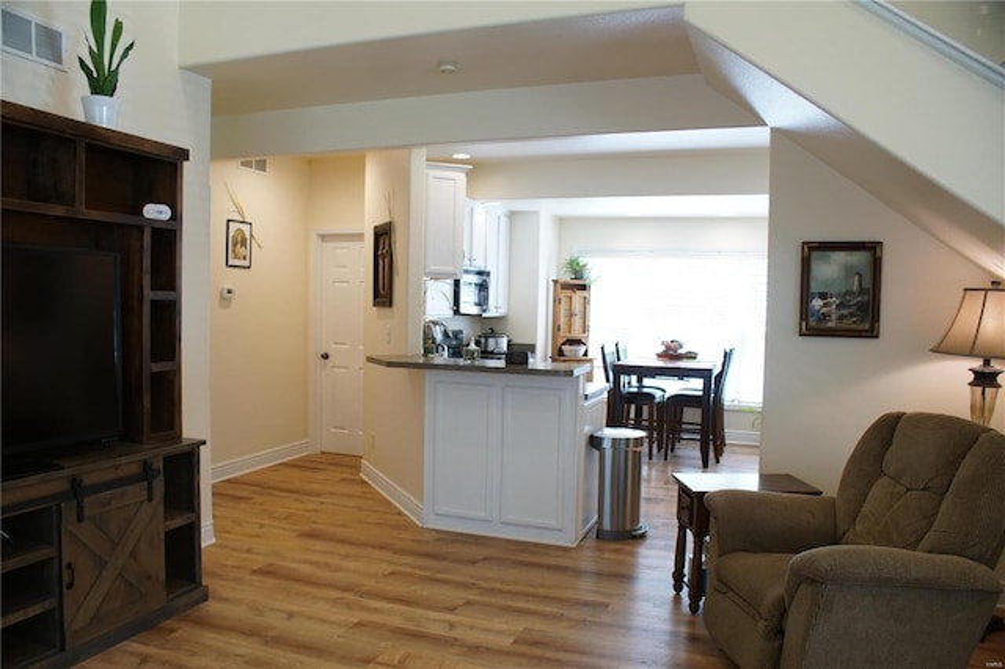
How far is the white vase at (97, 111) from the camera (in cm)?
315.2
